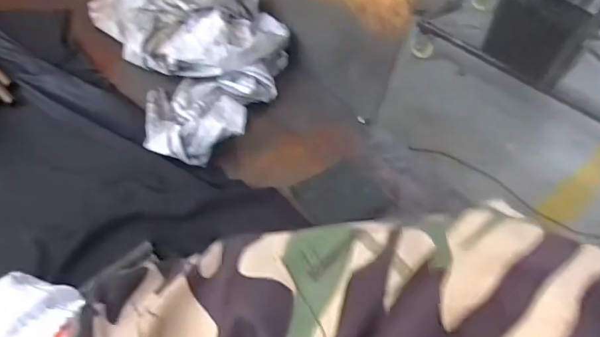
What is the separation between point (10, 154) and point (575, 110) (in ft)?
5.625

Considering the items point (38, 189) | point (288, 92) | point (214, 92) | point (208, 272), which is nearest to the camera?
point (208, 272)

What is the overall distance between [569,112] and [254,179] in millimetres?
1492

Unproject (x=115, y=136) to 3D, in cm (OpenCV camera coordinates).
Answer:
(-21.2, -3.6, 52.3)

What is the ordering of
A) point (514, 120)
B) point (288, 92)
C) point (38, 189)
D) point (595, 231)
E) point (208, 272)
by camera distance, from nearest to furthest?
point (208, 272)
point (38, 189)
point (288, 92)
point (595, 231)
point (514, 120)

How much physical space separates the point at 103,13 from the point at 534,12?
102.4cm

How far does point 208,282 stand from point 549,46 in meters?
1.274

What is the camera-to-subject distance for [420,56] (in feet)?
5.941

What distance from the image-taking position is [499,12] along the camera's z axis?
4.256 ft

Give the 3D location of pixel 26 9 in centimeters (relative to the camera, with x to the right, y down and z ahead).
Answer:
(-40.8, -23.7, 65.7)

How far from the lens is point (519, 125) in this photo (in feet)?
5.510

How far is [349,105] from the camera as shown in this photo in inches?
24.20

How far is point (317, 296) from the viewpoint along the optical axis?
0.214 meters

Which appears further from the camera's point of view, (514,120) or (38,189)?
(514,120)

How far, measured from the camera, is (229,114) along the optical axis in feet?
1.704

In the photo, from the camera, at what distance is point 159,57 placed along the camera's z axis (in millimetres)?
589

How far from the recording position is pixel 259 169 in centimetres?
54.4

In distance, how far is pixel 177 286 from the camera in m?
0.229

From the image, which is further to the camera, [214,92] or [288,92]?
[288,92]

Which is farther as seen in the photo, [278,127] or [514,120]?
[514,120]

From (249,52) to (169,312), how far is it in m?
0.427

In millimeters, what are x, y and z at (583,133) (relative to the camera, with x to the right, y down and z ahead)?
(883, -116, 1619)

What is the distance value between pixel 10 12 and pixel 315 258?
668 mm
